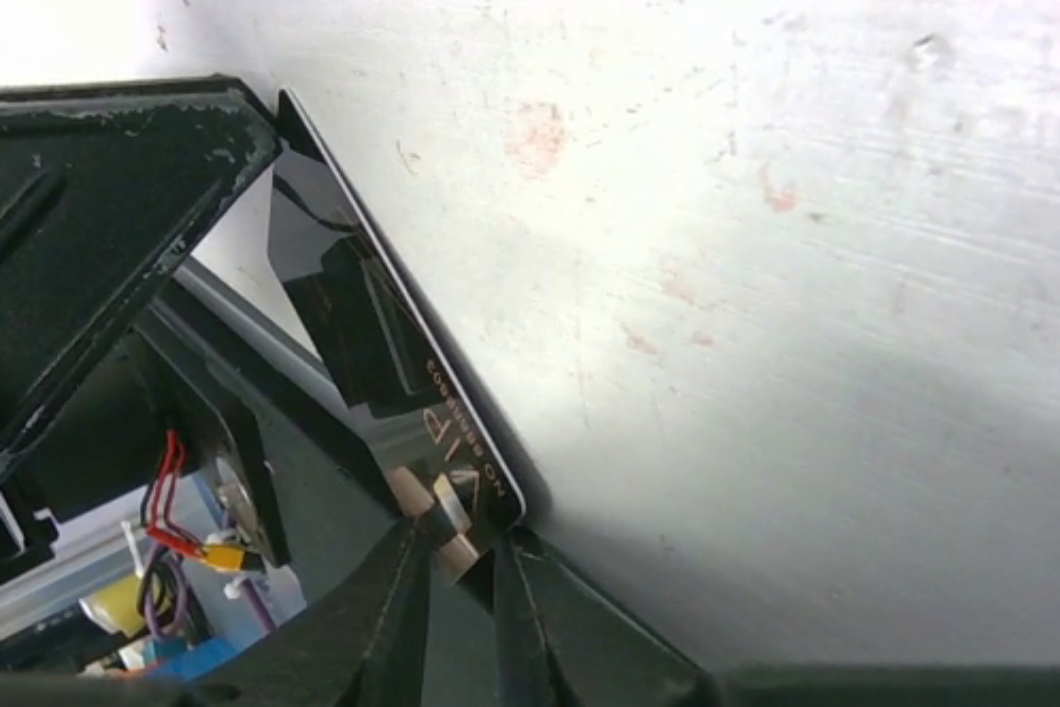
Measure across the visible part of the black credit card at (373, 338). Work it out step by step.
Physical size: about 8.4 cm
Endpoints: (279, 160), (485, 549)
Size in the image = sqrt((485 - 279)^2 + (549 - 160)^2) = 440 px
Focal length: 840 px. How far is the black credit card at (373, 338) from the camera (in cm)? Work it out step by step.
Depth = focal length * physical size / size in the image = 840 * 8.4 / 440 = 16.0 cm
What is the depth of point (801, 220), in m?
0.072
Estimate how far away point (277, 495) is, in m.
0.290
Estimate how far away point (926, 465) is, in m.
0.072
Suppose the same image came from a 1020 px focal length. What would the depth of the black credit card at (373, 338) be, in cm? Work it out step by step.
Depth = focal length * physical size / size in the image = 1020 * 8.4 / 440 = 19.5 cm
